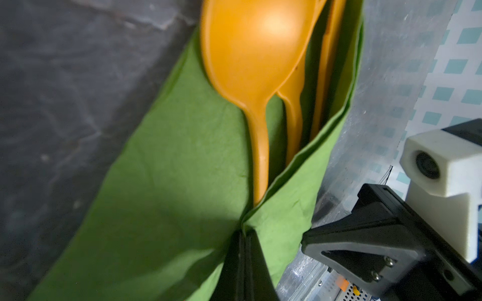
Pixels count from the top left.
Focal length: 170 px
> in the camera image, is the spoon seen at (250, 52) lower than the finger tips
No
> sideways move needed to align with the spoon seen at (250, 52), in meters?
Right by 0.003 m
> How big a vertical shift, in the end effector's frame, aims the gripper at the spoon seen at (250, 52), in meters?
Up by 0.088 m
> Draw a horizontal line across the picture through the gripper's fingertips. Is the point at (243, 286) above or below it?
Below
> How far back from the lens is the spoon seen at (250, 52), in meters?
About 0.054 m
